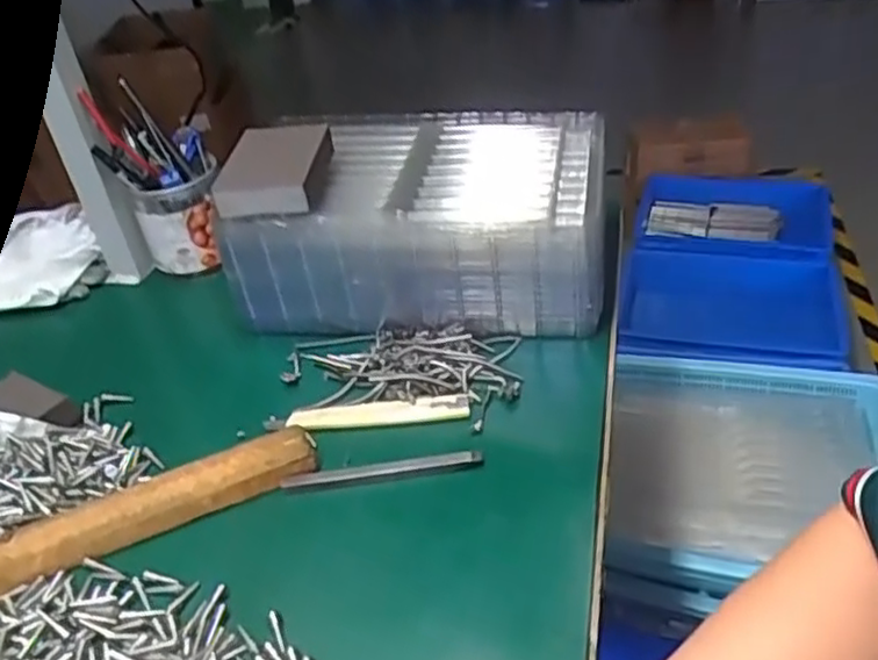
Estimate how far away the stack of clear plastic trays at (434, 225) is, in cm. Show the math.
Edge pixels: (218, 223), (604, 223)
Physical size ≈ 31.1 cm
Size in pixels = 604 − 218 = 386 px
Focal length ≈ 780 px
Distance = focal length × physical size ÷ size in pixels = 780 × 31.1 ÷ 386 = 62.8 cm
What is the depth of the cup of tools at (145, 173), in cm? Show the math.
Edge pixels: (116, 80), (220, 265)
Physical size ≈ 18.4 cm
Size in pixels = √((220 − 116)² + (265 − 80)²) = 212 px
Distance = focal length × physical size ÷ size in pixels = 780 × 18.4 ÷ 212 = 67.7 cm
